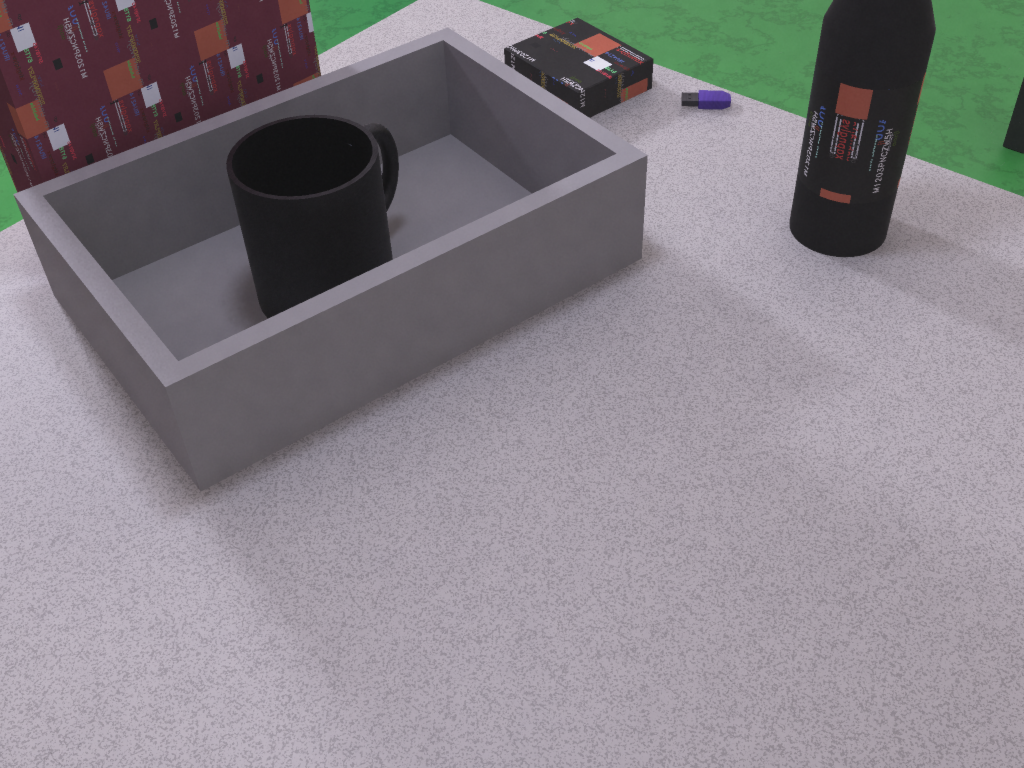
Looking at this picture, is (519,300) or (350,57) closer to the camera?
(519,300)

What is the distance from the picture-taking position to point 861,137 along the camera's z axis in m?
0.652

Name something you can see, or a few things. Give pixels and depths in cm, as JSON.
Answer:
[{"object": "plug", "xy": [707, 99], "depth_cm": 83.2}, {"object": "mug", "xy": [318, 225], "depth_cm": 61.9}]

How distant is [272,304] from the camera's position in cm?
66.7

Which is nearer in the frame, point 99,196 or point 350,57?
point 99,196

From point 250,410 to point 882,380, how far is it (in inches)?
13.30

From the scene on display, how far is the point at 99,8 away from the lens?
0.644 meters

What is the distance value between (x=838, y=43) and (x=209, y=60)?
0.372 meters

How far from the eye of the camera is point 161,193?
701 mm

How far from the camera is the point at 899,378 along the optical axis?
63.5cm

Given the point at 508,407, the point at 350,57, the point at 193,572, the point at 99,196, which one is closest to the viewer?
the point at 193,572

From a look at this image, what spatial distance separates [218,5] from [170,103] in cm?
6.6

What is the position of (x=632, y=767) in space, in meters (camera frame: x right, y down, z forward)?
(0.050, 0.158, 0.479)

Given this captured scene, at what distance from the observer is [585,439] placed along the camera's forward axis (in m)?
0.610

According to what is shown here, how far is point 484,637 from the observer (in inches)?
20.69

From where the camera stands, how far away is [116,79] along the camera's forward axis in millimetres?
673

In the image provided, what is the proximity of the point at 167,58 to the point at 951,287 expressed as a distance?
1.591 feet

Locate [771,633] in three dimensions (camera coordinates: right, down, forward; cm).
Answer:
(11.7, 11.2, 52.2)
